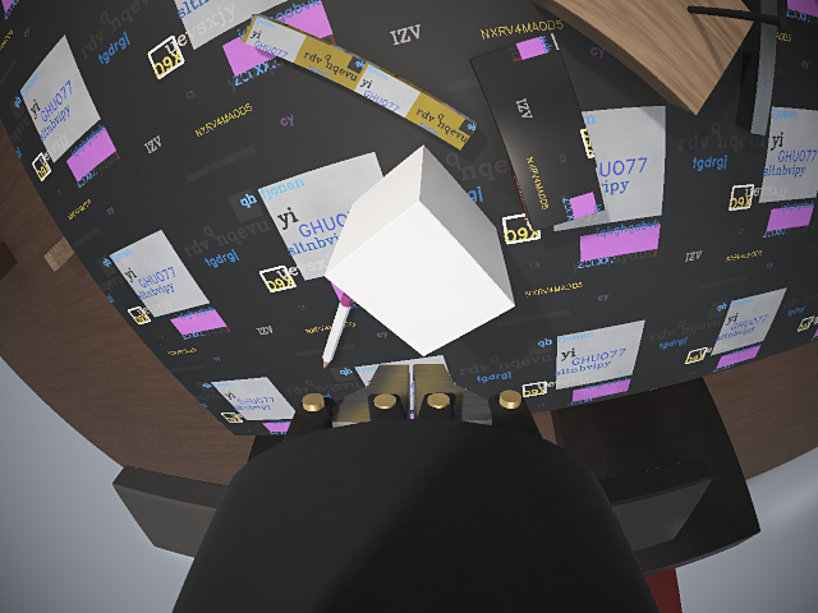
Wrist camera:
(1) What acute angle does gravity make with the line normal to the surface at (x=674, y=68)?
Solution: Roughly 0 degrees
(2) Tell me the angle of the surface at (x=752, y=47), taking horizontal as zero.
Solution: Roughly 90 degrees
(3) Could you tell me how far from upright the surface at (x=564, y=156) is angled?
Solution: Roughly 79 degrees
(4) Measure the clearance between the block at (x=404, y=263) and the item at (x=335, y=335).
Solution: Roughly 2.1 inches
